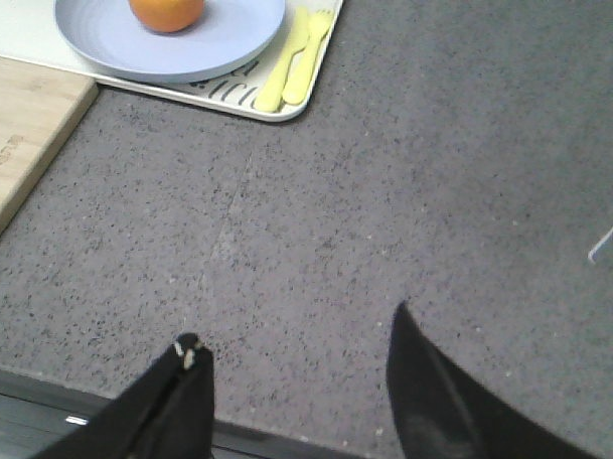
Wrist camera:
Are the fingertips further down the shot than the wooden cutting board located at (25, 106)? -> Yes.
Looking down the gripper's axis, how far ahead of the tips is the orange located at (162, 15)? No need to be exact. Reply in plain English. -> 42cm ahead.
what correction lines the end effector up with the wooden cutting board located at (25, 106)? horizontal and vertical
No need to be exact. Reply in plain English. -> Jog 23cm to the left and 2cm up.
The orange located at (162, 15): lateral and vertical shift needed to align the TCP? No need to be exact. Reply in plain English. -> Move the gripper 13cm to the left and 10cm up.
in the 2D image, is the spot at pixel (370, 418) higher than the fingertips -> No.
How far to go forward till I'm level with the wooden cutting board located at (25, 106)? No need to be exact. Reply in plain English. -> Close to 34cm.
